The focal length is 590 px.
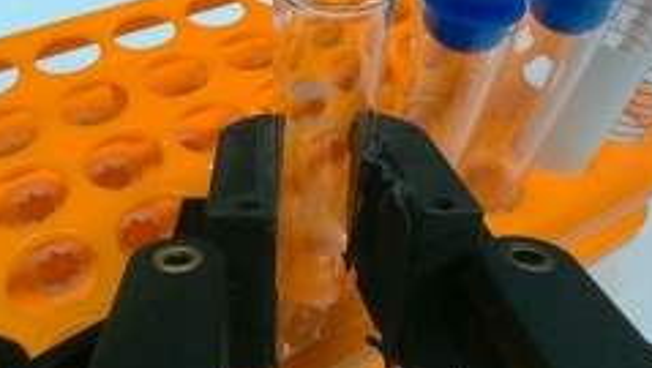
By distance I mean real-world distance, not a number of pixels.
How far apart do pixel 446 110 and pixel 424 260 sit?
29 millimetres

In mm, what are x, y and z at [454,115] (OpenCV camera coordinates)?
(19, -10, 90)

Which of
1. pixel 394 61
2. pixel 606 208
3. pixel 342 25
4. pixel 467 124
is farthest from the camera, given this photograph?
pixel 394 61

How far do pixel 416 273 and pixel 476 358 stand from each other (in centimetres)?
1.1

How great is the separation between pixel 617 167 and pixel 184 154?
3.95 inches

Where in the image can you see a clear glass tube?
(326, 80)

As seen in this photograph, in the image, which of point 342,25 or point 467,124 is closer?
point 342,25

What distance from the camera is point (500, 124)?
0.381 ft

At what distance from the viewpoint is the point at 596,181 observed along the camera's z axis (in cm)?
14.1

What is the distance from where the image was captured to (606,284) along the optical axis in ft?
0.60

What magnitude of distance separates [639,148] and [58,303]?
13.5cm

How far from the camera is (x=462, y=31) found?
82 mm

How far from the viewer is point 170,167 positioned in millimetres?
132

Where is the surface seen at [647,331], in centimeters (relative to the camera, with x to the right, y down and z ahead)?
(8.7, 4.0, 17.3)

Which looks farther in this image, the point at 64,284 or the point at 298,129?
the point at 64,284

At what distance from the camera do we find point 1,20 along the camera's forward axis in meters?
0.24

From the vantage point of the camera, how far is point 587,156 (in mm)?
137

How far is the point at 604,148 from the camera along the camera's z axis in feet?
0.48
